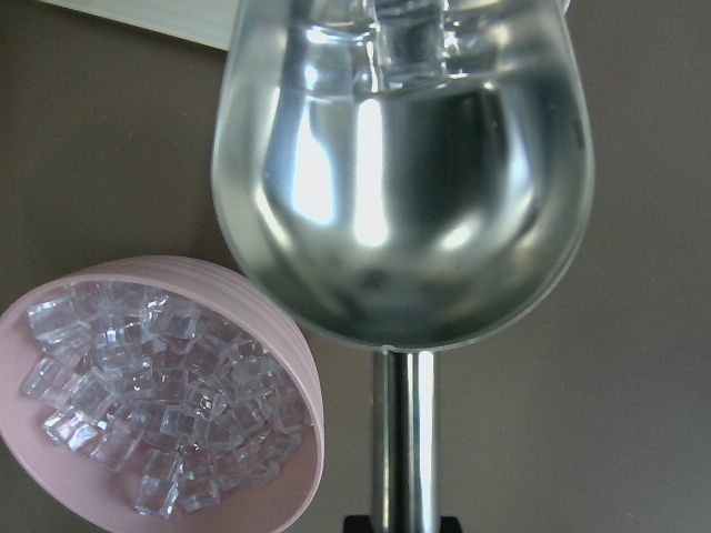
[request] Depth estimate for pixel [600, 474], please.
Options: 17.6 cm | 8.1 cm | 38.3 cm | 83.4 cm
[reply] 38.3 cm
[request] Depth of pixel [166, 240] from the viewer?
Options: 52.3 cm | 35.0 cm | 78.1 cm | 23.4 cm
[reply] 35.0 cm
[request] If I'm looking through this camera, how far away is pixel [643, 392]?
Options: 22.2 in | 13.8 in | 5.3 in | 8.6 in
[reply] 13.8 in
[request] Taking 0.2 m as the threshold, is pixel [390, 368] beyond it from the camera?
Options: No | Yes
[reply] No
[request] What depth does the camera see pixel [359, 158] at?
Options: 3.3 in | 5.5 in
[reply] 5.5 in
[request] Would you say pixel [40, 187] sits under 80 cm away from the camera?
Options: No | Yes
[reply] Yes
